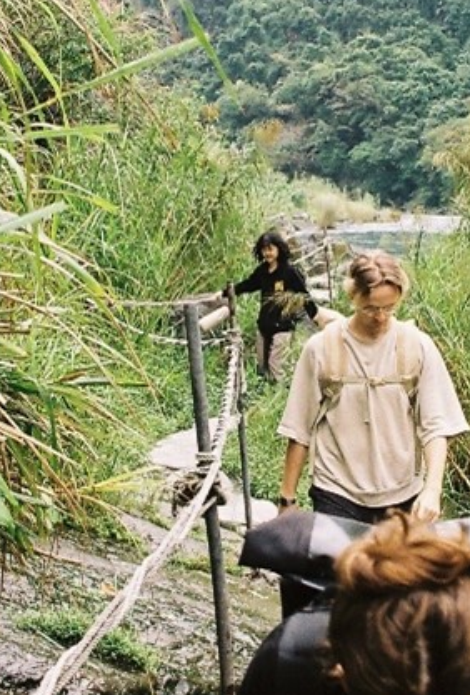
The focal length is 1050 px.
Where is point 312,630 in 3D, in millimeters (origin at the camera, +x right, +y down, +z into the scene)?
(93, 331, 1275)

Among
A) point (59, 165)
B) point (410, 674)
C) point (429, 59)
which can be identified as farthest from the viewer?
point (429, 59)

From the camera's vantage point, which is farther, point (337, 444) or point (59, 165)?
point (337, 444)

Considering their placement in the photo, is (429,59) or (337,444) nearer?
(337,444)

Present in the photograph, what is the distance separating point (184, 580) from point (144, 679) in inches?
48.3

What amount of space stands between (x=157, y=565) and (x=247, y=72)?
146 feet

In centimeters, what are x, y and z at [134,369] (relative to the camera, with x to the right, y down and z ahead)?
(-19, 4, 208)

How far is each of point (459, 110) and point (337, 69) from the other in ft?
30.0

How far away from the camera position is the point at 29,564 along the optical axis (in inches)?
123

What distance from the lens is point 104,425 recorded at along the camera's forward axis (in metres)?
2.71

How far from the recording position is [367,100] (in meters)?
37.8

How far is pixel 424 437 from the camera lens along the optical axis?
10.7ft

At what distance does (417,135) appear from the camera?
3420 cm

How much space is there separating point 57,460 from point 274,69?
44482 mm

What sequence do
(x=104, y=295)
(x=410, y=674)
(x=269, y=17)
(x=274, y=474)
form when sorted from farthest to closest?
(x=269, y=17) → (x=274, y=474) → (x=104, y=295) → (x=410, y=674)

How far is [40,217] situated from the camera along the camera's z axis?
4.11 feet

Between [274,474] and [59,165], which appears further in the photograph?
[274,474]

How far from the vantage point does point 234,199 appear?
880 centimetres

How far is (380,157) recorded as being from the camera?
3637 cm

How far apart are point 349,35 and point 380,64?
921cm

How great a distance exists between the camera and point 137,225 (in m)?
7.37

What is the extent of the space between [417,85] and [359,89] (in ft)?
7.27

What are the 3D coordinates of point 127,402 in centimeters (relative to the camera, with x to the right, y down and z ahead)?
(-25, 13, 253)
